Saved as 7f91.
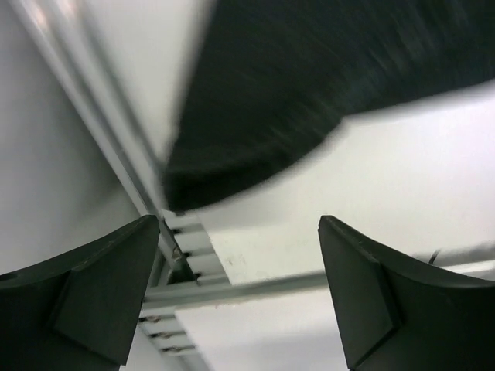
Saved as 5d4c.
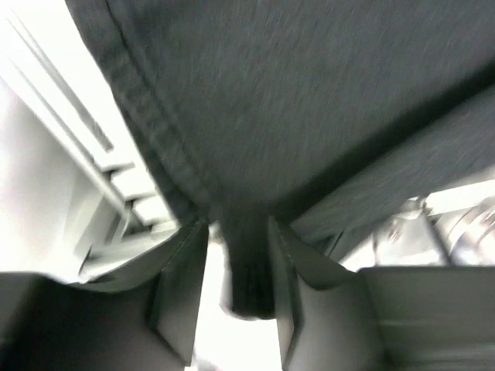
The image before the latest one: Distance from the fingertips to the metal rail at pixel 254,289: 14.1 centimeters.
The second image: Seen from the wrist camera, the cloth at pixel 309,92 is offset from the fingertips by 3.5 centimeters to the right.
